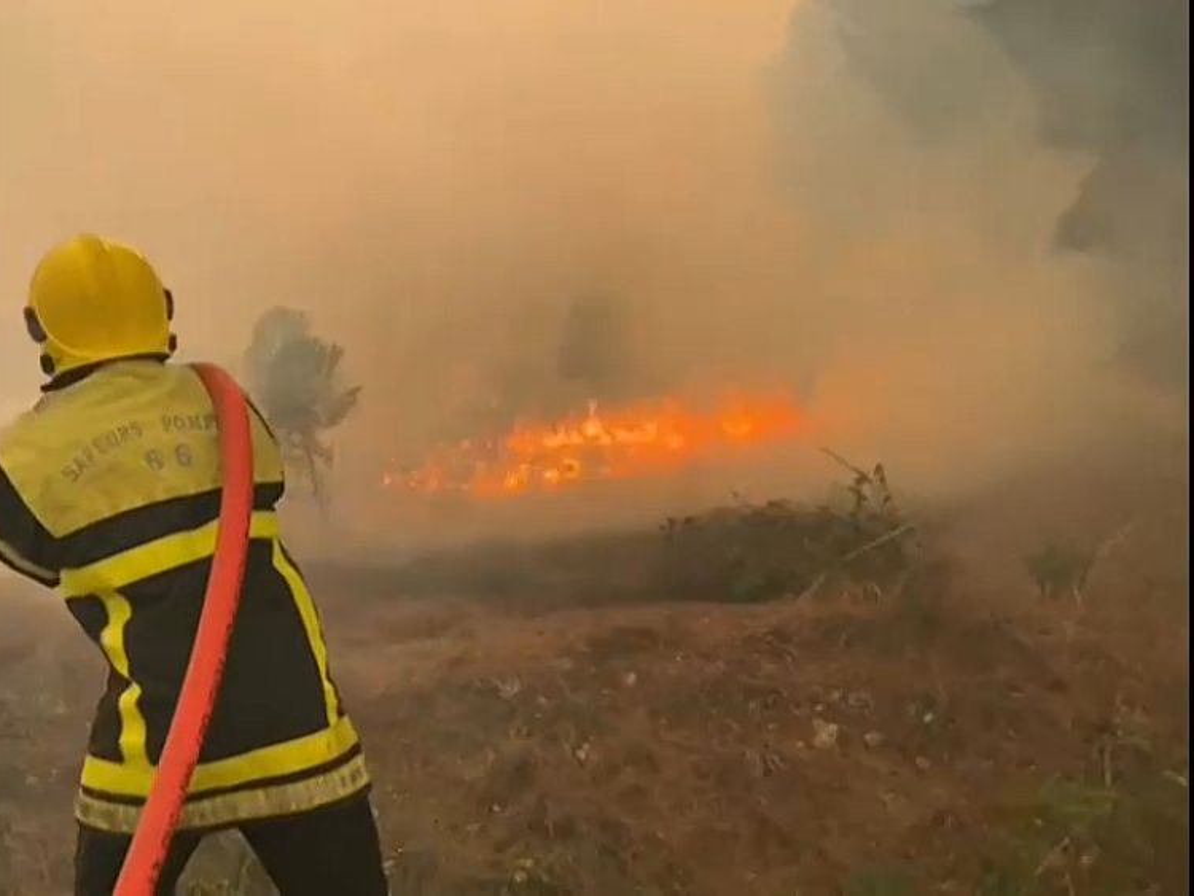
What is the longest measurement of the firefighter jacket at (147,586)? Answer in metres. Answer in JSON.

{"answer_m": 0.85}

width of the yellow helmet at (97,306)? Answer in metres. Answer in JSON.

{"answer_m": 0.22}

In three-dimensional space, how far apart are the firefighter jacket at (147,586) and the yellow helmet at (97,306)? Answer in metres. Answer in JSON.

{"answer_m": 0.52}

